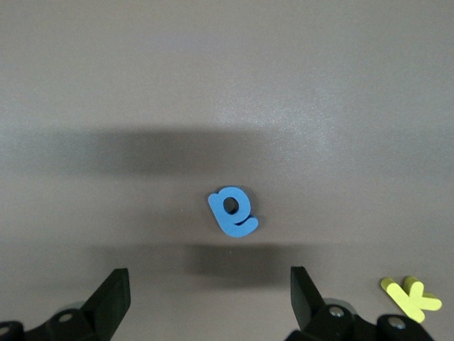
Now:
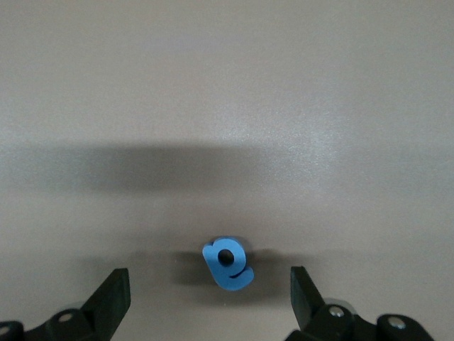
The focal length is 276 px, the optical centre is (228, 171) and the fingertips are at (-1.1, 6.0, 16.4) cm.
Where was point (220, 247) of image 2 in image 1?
[226, 195]
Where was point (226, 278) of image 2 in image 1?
[231, 226]
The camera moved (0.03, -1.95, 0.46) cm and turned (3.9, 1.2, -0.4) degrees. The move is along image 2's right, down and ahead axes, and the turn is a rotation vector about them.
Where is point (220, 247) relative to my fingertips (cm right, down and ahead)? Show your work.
Match in image 1: (226, 195)
Lens distortion: small
With the camera's turn undone = (226, 195) rotated by (-3.9, -1.2, 0.4) degrees = (220, 214)
Disparity in y = 214 − 247 = -33 px
Pixels from centre = 214 − 171 = 43 px
Depth = (focal length × move down − pixels from centre × move ahead) / disparity = (276 × (-1.95) − 43 × 0.46) / (-33) = (-538.2 − 19.78) / (-33) = -557.98 / (-33) = 16.9 cm
Right of the camera = (x − centre x) × depth / focal length = (220 − 228) × 16.9 / 276 = -0.5 cm
Down from the camera = (y − centre y) × depth / focal length = (247 − 171) × 16.9 / 276 = 4.7 cm
Offset = (right, down, depth) − fingertips = (-0.5, 4.7, 16.9) − (-1.1, 6.0, 16.4) = (0.6, -1.3, 0.5) cm
Between the fingers? maybe
